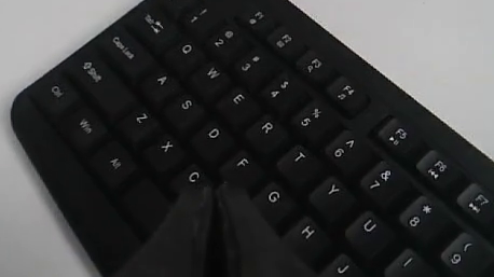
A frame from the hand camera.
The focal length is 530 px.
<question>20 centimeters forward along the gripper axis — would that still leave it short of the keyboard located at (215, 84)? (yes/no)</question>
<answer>no</answer>
